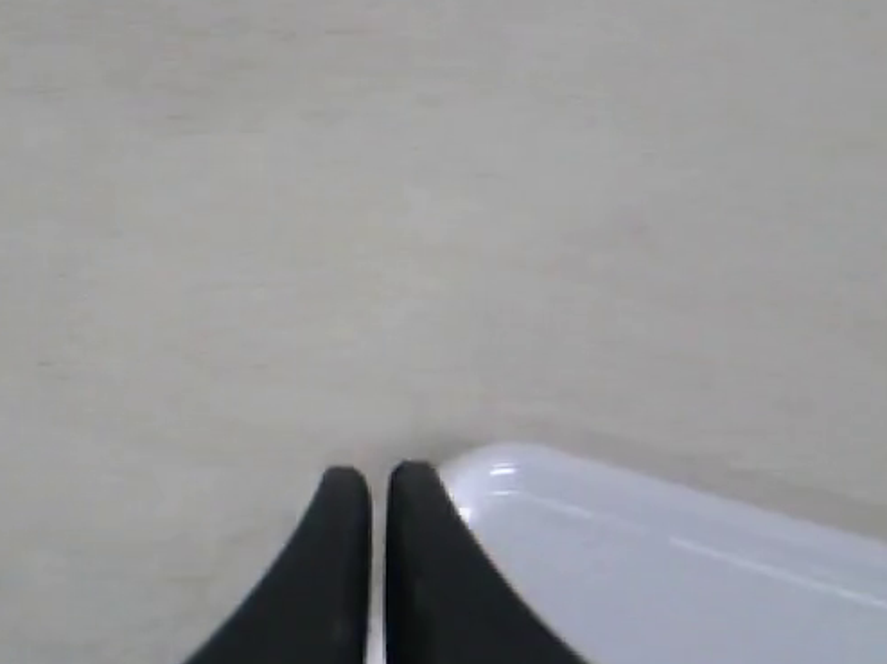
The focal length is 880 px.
claw tip to the white tray at (x=783, y=637) distance - 20 centimetres
